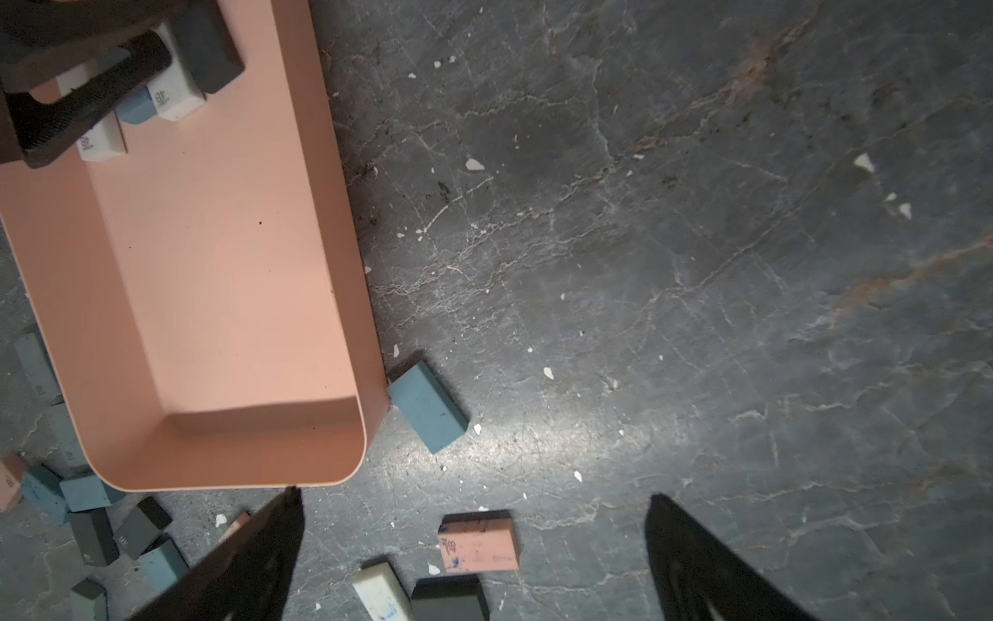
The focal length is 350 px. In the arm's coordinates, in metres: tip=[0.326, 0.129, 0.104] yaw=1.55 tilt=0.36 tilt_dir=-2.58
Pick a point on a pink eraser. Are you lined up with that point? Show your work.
Pink eraser: at (477, 544)
Going straight down, the gripper lands at: (518, 381)
Offset right in the picture ≈ -0.021 m
Offset up in the picture ≈ -0.090 m
Picture right, in the arm's axes = (cos(yaw), sin(yaw)) = (cos(1.55), sin(1.55)) = (0.021, 1.000)
Picture up, in the arm's axes = (-sin(yaw), cos(yaw)) = (-1.000, 0.021)
Move = offset right × picture right + offset up × picture up = -0.021 × (0.021, 1.000) + (-0.090) × (-1.000, 0.021) = (0.090, -0.023) m
Target = tip + move = (0.326, 0.129) + (0.090, -0.023) = (0.416, 0.106) m
Length of the move = √(0.090² + (-0.023)²) = 0.093 m
Lined up (within 0.02 m)? 0.093 ≥ 0.02, so no
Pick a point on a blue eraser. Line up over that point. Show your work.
Blue eraser: at (419, 395)
Going straight down, the gripper lands at: (518, 381)
Offset right in the picture ≈ -0.053 m
Offset up in the picture ≈ -0.008 m
Picture right, in the arm's axes = (cos(yaw), sin(yaw)) = (cos(1.55), sin(1.55)) = (0.021, 1.000)
Picture up, in the arm's axes = (-sin(yaw), cos(yaw)) = (-1.000, 0.021)
Move = offset right × picture right + offset up × picture up = -0.053 × (0.021, 1.000) + (-0.008) × (-1.000, 0.021) = (0.007, -0.053) m
Target = tip + move = (0.326, 0.129) + (0.007, -0.053) = (0.333, 0.076) m
Length of the move = √(0.007² + (-0.053)²) = 0.053 m
Already lined up (within 0.02 m)? 0.053 ≥ 0.02, so no
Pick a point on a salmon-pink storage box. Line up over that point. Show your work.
Salmon-pink storage box: at (187, 249)
Going straight down, the gripper lands at: (518, 381)
Offset right in the picture ≈ -0.202 m
Offset up in the picture ≈ 0.066 m
Picture right, in the arm's axes = (cos(yaw), sin(yaw)) = (cos(1.55), sin(1.55)) = (0.021, 1.000)
Picture up, in the arm's axes = (-sin(yaw), cos(yaw)) = (-1.000, 0.021)
Move = offset right × picture right + offset up × picture up = -0.202 × (0.021, 1.000) + 0.066 × (-1.000, 0.021) = (-0.070, -0.201) m
Target = tip + move = (0.326, 0.129) + (-0.070, -0.201) = (0.256, -0.072) m
Length of the move = √((-0.070)² + (-0.201)²) = 0.213 m
Already lined up (within 0.02 m)? 0.213 ≥ 0.02, so no
